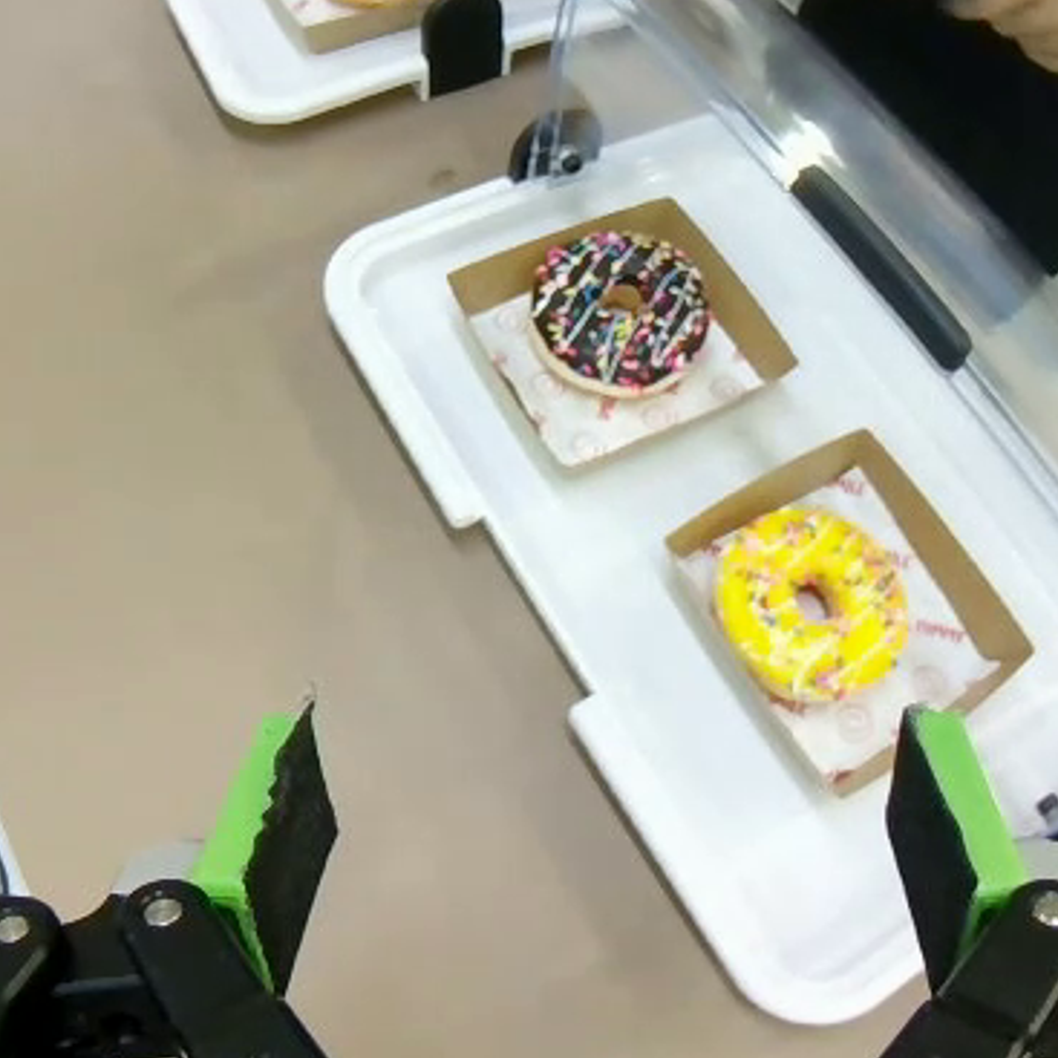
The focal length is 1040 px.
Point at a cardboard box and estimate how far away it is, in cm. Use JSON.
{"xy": [327, 27], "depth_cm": 62.6}
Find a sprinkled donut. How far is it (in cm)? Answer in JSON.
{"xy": [621, 324], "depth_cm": 52.4}
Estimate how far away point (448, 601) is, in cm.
47.9
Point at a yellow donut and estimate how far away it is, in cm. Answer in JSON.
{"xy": [794, 552], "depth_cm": 46.7}
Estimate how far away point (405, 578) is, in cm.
48.2
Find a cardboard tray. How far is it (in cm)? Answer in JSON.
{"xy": [993, 627], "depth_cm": 47.9}
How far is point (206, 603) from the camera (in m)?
0.463
